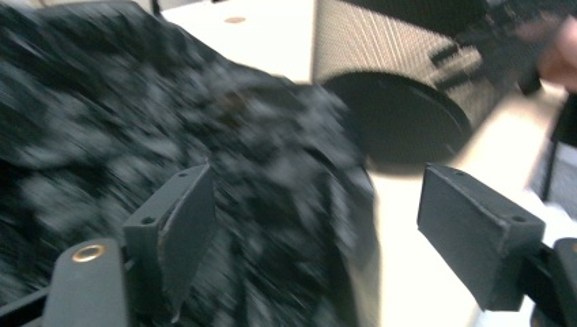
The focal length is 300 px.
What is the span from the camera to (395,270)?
0.753 feet

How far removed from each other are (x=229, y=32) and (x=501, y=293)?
1.738 ft

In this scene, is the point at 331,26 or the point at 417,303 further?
the point at 331,26

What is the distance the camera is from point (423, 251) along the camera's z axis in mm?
243

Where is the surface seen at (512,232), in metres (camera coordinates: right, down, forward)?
(0.049, 0.015, 0.064)

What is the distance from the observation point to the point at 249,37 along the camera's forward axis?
497mm

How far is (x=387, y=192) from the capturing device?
28.1 cm

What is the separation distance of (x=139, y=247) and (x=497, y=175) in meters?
0.342

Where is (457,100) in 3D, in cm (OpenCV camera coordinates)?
(14.3, -5.4, 24.9)

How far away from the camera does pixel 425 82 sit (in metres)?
0.247

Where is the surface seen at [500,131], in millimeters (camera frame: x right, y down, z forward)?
(251, -38, 348)

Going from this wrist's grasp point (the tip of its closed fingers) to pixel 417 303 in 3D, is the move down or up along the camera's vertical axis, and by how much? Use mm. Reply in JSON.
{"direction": "down", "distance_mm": 94}

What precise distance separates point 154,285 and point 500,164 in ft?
1.161

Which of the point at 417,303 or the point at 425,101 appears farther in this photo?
the point at 425,101

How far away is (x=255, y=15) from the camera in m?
0.562

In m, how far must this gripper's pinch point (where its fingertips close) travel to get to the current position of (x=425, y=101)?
0.189

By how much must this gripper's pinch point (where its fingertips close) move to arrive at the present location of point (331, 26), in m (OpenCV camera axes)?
(0.029, -0.132, 0.153)

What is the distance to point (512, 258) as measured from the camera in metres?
0.066

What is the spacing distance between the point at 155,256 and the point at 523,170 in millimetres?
366

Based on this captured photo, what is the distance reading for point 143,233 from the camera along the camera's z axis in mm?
63

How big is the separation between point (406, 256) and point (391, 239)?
0.018m

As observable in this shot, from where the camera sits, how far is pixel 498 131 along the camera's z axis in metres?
0.348
